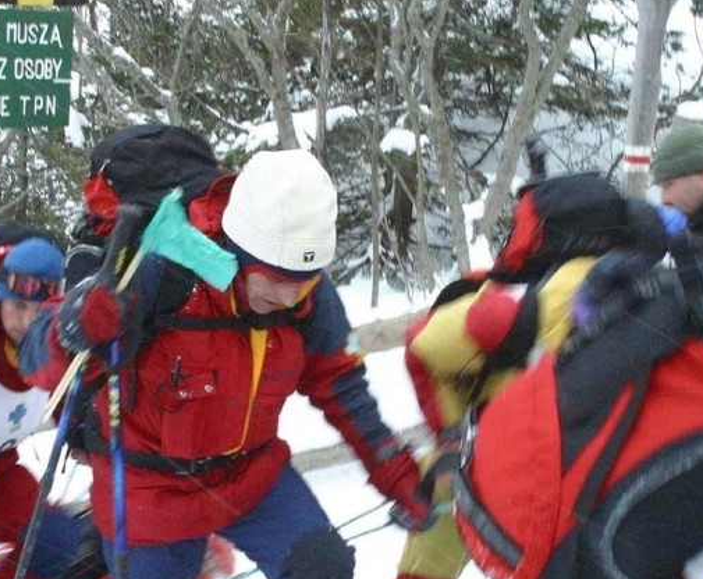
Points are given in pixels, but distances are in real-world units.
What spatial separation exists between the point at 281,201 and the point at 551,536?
1.33m

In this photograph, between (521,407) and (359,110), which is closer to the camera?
(521,407)

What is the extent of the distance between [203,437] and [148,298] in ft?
1.40

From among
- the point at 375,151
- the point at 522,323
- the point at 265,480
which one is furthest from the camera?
the point at 375,151

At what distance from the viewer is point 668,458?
1.84 m

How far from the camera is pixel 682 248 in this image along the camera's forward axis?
2.10m

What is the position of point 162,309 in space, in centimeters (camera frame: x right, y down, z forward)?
(-50, 5, 307)

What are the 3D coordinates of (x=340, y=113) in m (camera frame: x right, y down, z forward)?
(-0.12, -1.83, 12.25)

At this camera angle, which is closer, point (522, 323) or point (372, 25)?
point (522, 323)

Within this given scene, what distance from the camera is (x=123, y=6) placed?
1340cm

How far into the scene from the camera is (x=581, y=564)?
76.5 inches

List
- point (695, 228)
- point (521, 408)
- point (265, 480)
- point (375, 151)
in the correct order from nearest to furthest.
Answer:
point (521, 408)
point (265, 480)
point (695, 228)
point (375, 151)

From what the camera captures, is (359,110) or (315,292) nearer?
(315,292)

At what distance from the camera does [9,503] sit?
13.3ft

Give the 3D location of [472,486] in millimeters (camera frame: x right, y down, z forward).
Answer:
(219, 356, 2086)

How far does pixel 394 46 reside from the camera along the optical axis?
30.3 ft

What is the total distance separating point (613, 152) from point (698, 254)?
13.0 m

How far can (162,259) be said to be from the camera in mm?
3052

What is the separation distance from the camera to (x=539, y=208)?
2917mm

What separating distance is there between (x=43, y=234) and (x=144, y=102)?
9908 millimetres

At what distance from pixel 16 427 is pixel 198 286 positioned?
3.75 ft

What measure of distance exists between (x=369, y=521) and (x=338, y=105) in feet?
29.3

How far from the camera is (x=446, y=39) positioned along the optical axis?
1272cm
